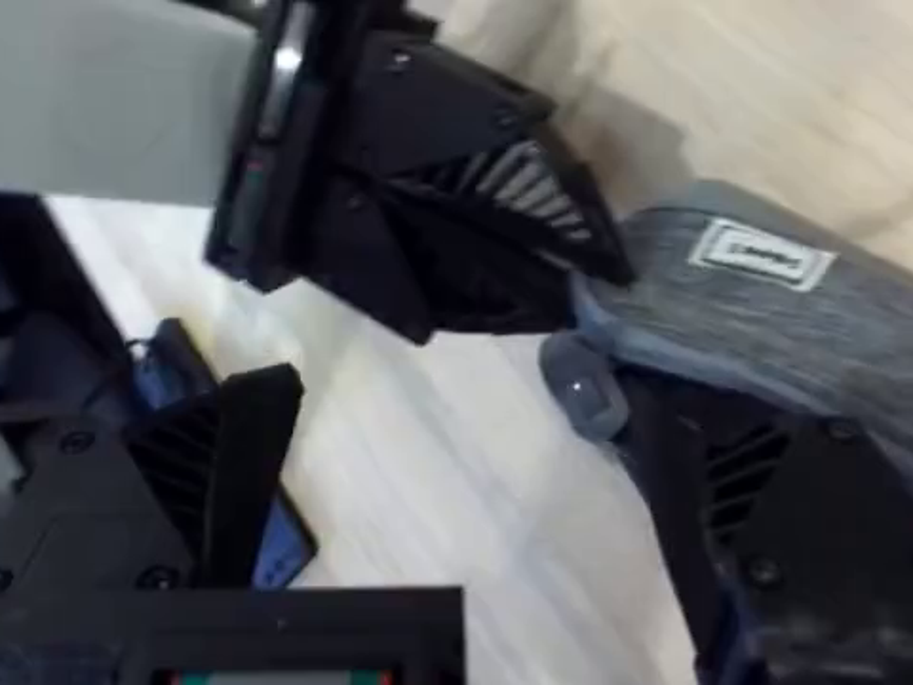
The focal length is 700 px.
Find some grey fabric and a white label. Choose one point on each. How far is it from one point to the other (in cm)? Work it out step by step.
Grey fabric: pixel (856, 349), depth ~ 18.1 cm
White label: pixel (738, 248), depth ~ 21.8 cm
Gap in the image plane ~ 3.4 cm
Depth gap = 21.8 - 18.1 = 3.7 cm
Total distance = sqrt(gap in the image plane**2 + depth gap**2) = sqrt(3.4**2 + 3.7**2) = 5.0 cm
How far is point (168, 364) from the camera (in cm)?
49.7
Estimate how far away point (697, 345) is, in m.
0.191
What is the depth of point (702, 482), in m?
0.130
